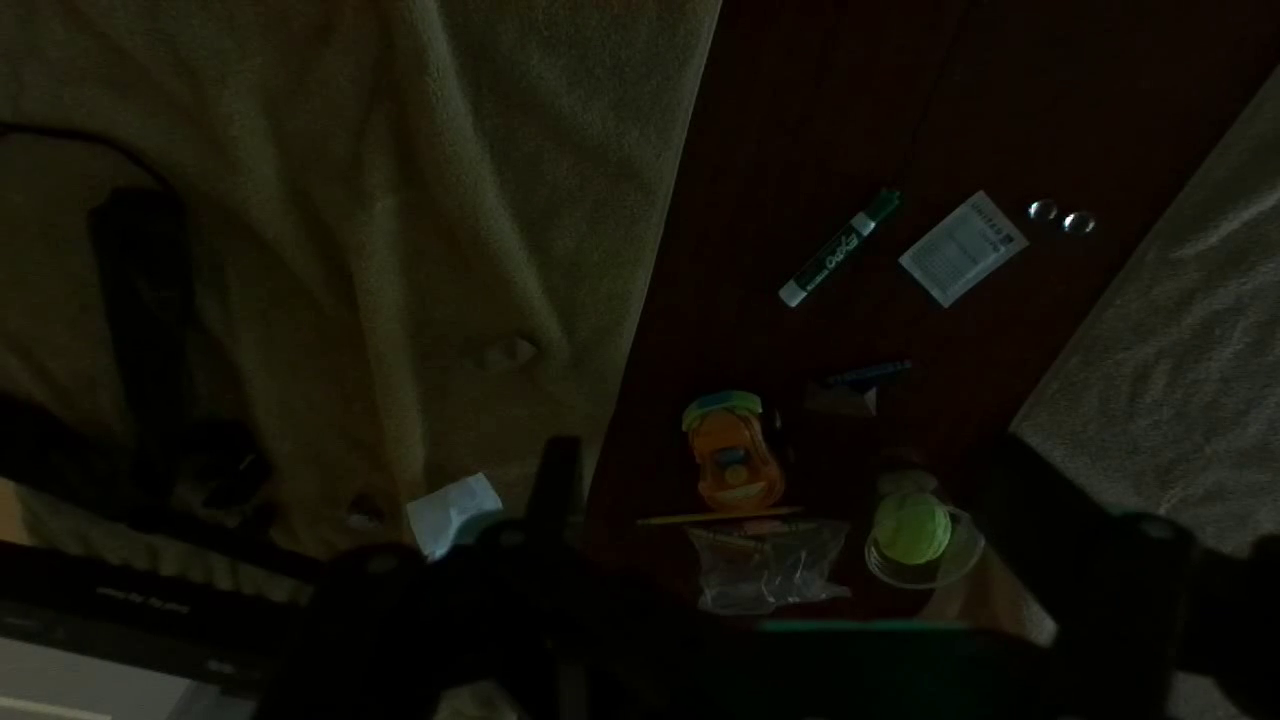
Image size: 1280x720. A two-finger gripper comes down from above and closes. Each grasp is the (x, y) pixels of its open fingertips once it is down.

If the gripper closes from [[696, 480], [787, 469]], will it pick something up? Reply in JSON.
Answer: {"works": true}

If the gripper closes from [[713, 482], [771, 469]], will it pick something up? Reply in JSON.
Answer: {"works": false, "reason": "too_narrow"}

